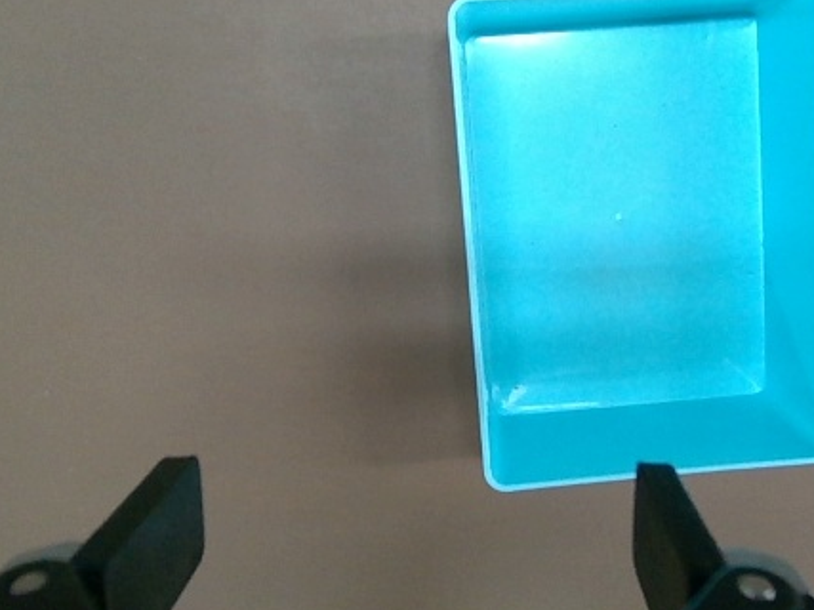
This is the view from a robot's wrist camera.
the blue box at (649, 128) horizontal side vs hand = right
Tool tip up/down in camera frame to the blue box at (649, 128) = up
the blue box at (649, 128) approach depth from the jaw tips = 40.8 centimeters
